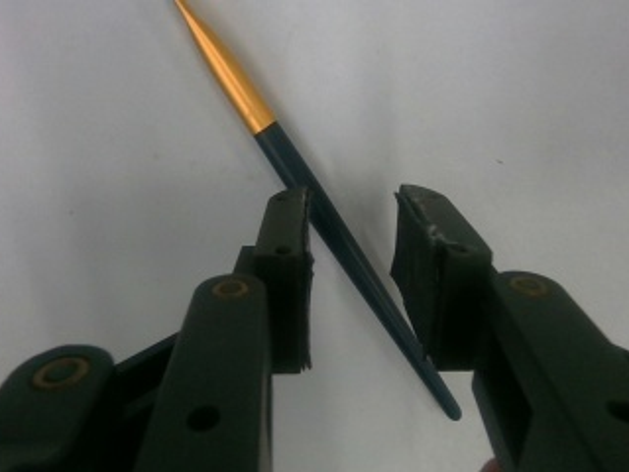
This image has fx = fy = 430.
Q: Find which of pixel (x=443, y=315) and pixel (x=502, y=156) lies farther from the camera. Tell me briefly.
A: Between pixel (x=443, y=315) and pixel (x=502, y=156), the object deeper in the scene is pixel (x=502, y=156).
Q: I wonder if pixel (x=409, y=203) is further away from the camera than pixel (x=335, y=240). Yes or no?
A: No
Q: I want to know how far pixel (x=6, y=290) is from the camera. Tell me briefly.
A: The camera is separated from pixel (x=6, y=290) by 13.0 centimetres.
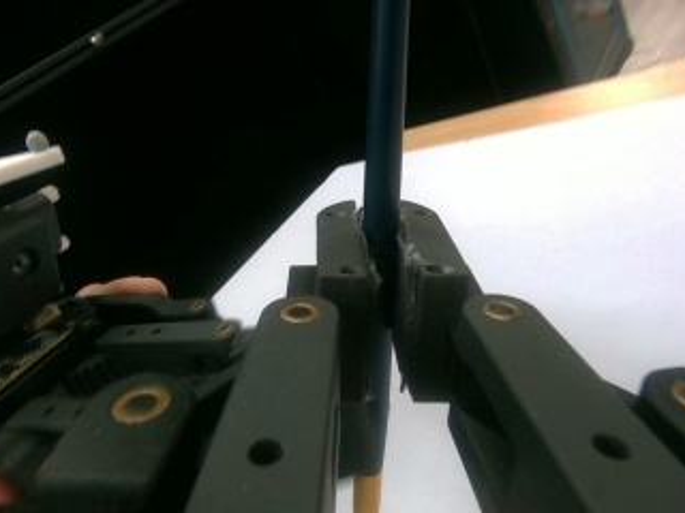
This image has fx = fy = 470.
Q: Find which of pixel (x=22, y=251) and pixel (x=510, y=99) lies farther from the camera. Tell me briefly.
A: Between pixel (x=22, y=251) and pixel (x=510, y=99), the object deeper in the scene is pixel (x=510, y=99).
Q: I wonder if pixel (x=621, y=334) is further away from the camera than pixel (x=202, y=225). Yes or no?
A: No
Q: I want to know how far pixel (x=140, y=325) is from the camera. Tell me briefly.
A: The camera is separated from pixel (x=140, y=325) by 15.3 centimetres.
